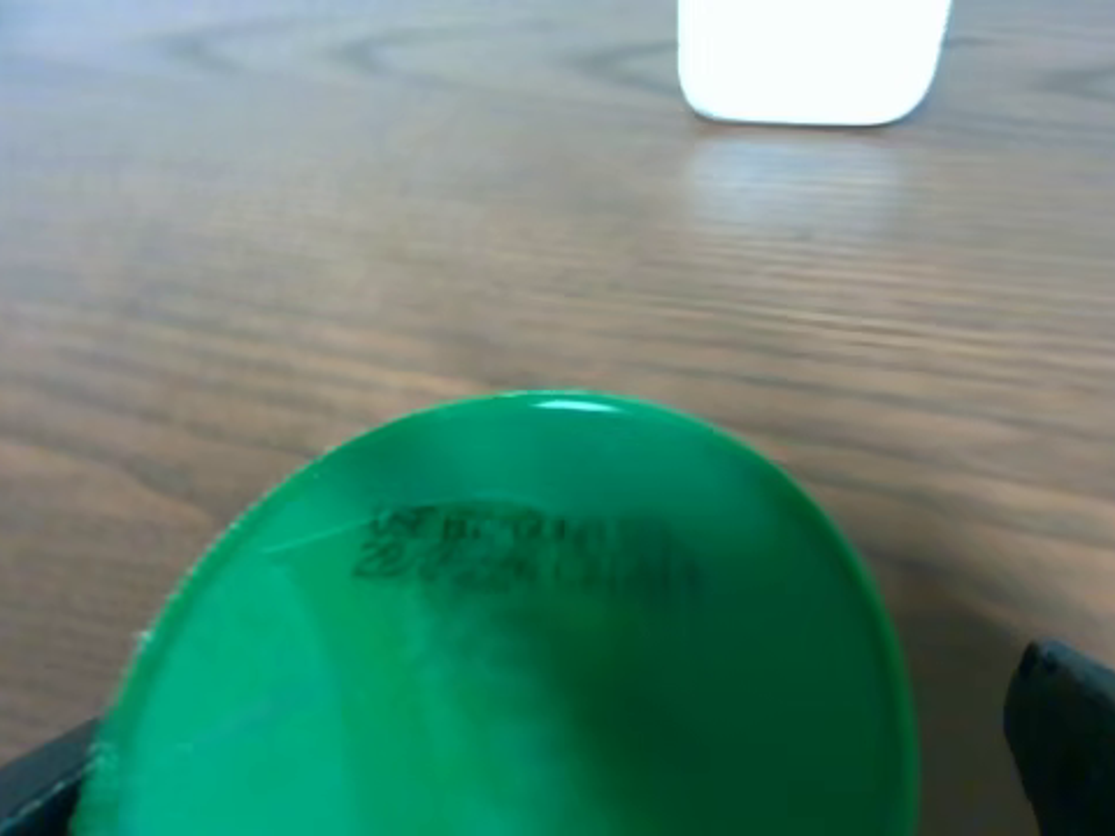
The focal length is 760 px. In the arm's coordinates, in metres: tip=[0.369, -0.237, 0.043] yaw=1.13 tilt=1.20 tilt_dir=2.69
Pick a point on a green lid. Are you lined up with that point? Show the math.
Green lid: at (528, 630)
Going straight down, the gripper lands at: (635, 684)
Gap right in the picture ≈ -0.010 m
Gap up in the picture ≈ -0.006 m (as if seen from straight overhead; perspective puts the point's pixel above the landing spot)
Picture right, in the arm's axes = (cos(yaw), sin(yaw)) = (cos(1.13), sin(1.13)) = (0.427, 0.904)
Picture up, in the arm's axes = (-sin(yaw), cos(yaw)) = (-0.904, 0.427)
Move = gap right · picture right + gap up · picture up = -0.010 · (0.427, 0.904) + (-0.006) · (-0.904, 0.427) = (0.001, -0.012) m
New position = tip + move = (0.369, -0.237) + (0.001, -0.012) = (0.370, -0.249) m
Length of the move = √(0.001² + (-0.012)²) = 0.012 m
Lined up (within 0.02 m)? 0.012 < 0.02, so yes
